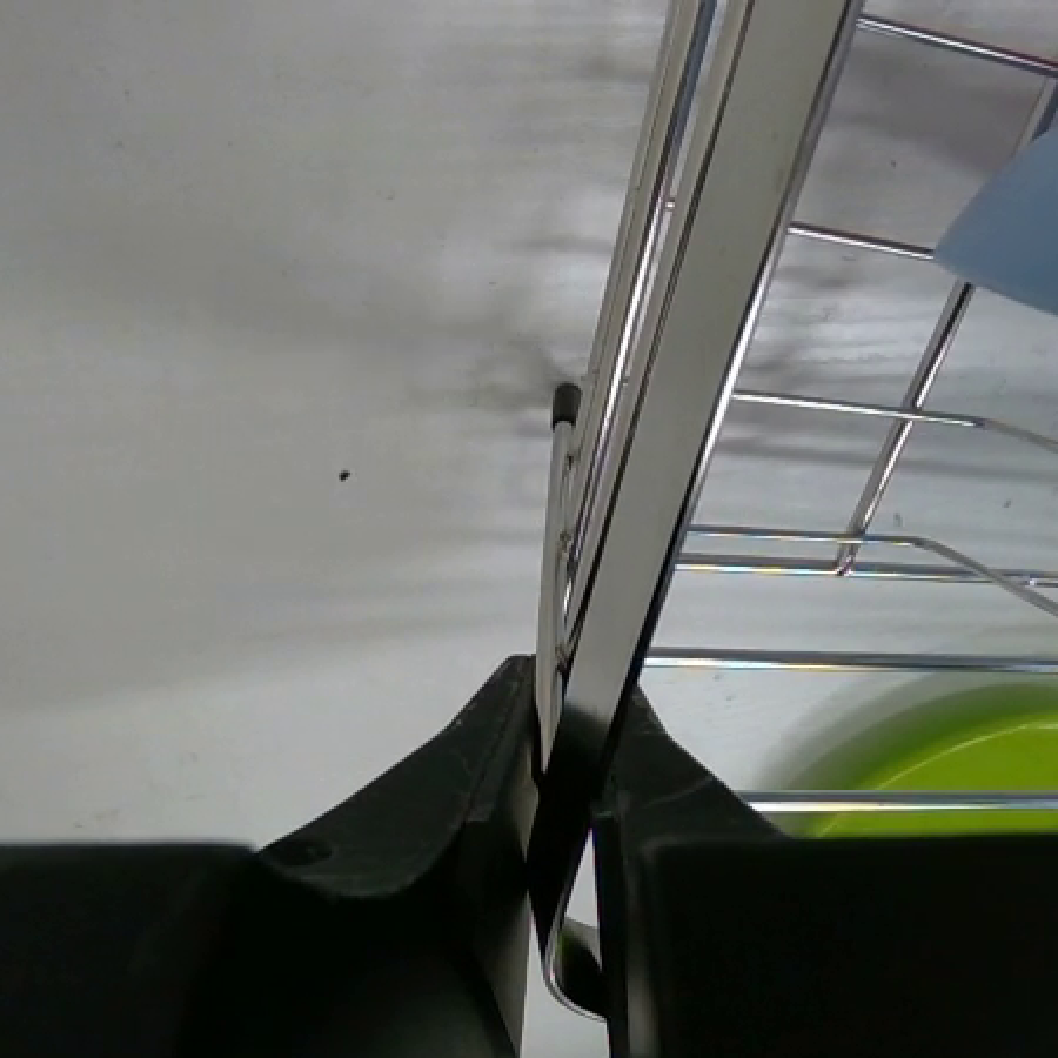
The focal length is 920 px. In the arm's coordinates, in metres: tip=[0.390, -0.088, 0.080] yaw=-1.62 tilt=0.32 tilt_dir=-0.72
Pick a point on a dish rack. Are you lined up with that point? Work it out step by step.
Dish rack: pixel (730, 233)
Spot straight below the gripper: (511, 477)
Gap right in the image ≈ 0.009 m
Gap up in the image ≈ 0.081 m
Image right, in the arm's axes = (cos(yaw), sin(yaw)) = (cos(-1.62), sin(-1.62)) = (-0.049, -0.999)
Image up, in the arm's axes = (-sin(yaw), cos(yaw)) = (0.999, -0.049)
Move = gap right × image right + gap up × image up = 0.009 × (-0.049, -0.999) + 0.081 × (0.999, -0.049) = (0.080, -0.013) m
Target = tip + move = (0.390, -0.088) + (0.080, -0.013) = (0.470, -0.101) m
Length of the move = √(0.080² + (-0.013)²) = 0.081 m
Lined up (within 0.02 m)? 0.081 ≥ 0.02, so no
